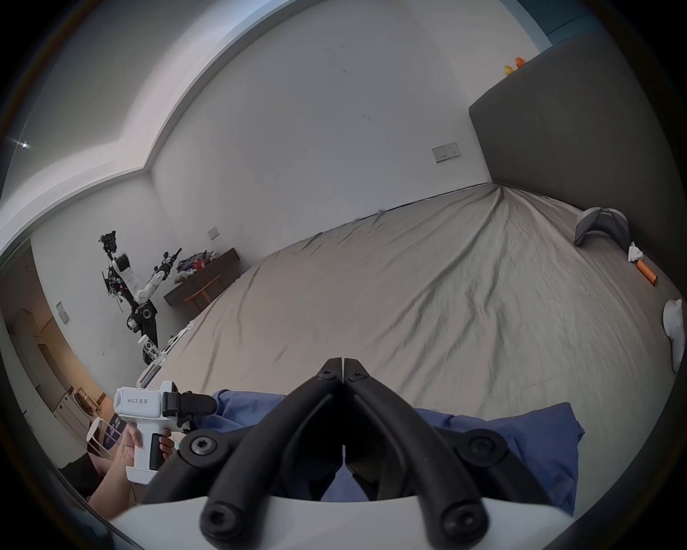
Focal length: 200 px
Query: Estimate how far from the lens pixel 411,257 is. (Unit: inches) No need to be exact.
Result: About 23 in.
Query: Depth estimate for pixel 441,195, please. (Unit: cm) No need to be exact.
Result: About 117 cm.
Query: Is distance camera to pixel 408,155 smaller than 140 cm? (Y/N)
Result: Y.
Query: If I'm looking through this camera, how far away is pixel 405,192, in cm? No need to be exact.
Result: About 122 cm.
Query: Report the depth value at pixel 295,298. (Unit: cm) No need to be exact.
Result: About 67 cm.
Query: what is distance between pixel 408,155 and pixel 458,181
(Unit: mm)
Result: About 366 mm.
